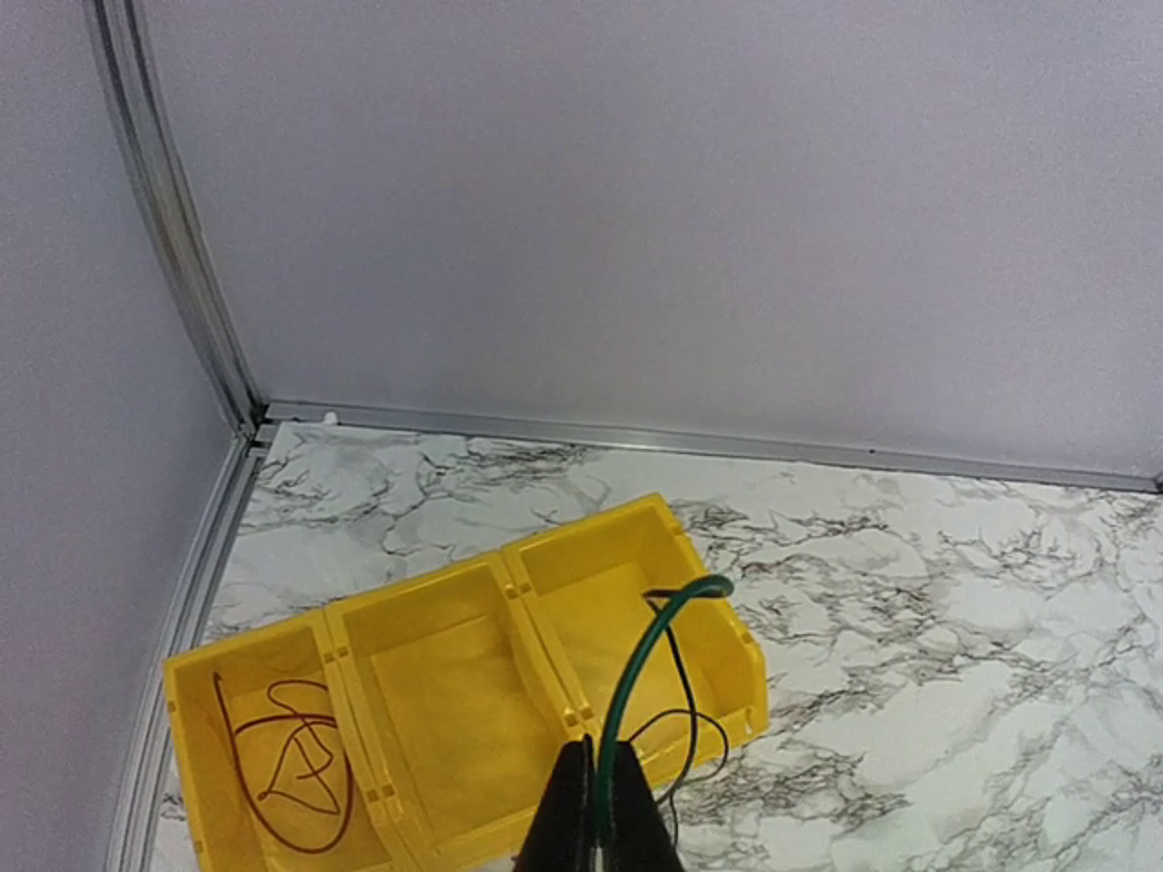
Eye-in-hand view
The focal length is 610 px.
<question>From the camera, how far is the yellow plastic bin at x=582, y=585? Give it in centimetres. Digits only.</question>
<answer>46.3</answer>
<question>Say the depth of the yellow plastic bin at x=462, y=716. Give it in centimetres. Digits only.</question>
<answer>39.0</answer>
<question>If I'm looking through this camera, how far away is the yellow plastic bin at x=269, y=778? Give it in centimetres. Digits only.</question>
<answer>34.0</answer>
